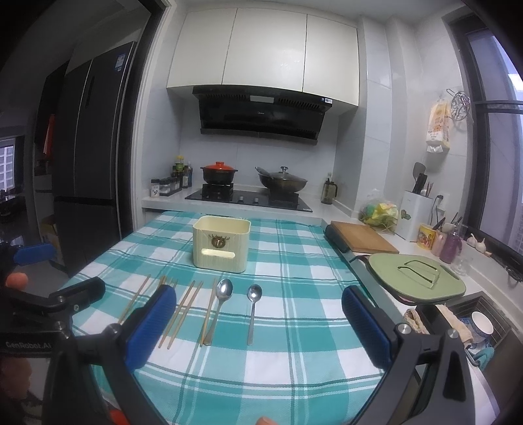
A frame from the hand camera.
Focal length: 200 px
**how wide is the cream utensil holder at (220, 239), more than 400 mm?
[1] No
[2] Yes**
1

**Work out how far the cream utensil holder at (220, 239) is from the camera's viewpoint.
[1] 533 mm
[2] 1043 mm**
1

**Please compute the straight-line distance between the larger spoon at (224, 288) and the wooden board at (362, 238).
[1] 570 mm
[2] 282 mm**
1

